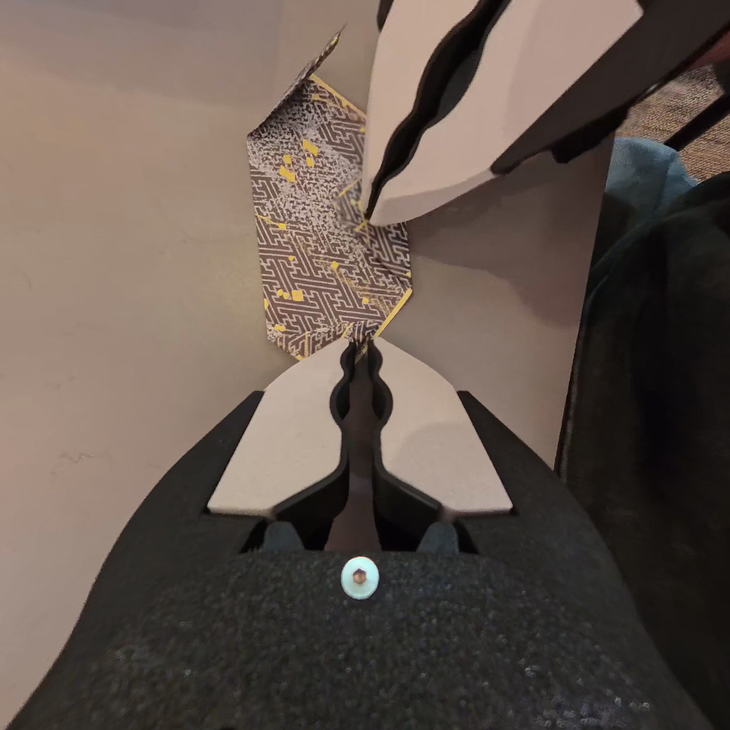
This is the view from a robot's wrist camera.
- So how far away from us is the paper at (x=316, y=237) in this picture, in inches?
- The camera is 5.8 inches from the paper at (x=316, y=237).
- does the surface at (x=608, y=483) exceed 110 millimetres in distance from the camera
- yes
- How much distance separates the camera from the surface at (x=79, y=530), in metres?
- Maybe 0.144 metres.
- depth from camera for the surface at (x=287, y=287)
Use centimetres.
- About 14.7 centimetres from the camera.
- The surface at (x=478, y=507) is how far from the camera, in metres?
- The depth is 0.063 metres.
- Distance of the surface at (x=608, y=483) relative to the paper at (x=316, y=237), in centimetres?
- I'd say 18.1 centimetres.
